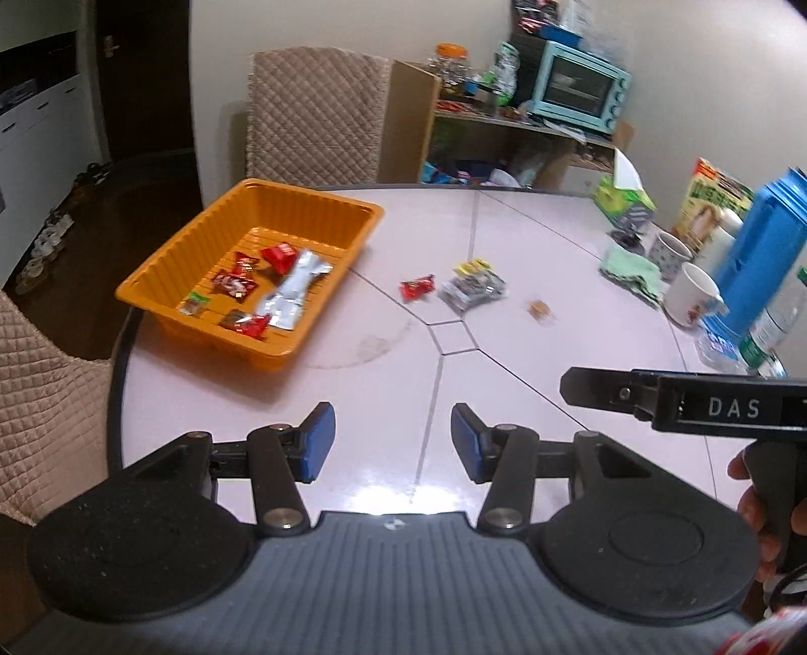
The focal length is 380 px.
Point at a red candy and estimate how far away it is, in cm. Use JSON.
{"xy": [417, 288], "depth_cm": 45.1}
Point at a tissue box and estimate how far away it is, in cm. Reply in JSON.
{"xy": [623, 202], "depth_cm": 69.2}
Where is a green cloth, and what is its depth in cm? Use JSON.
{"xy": [633, 270], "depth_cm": 55.6}
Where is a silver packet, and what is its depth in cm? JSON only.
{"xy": [295, 290], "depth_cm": 40.7}
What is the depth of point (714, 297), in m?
0.442
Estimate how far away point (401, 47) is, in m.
1.113
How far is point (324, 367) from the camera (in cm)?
37.0
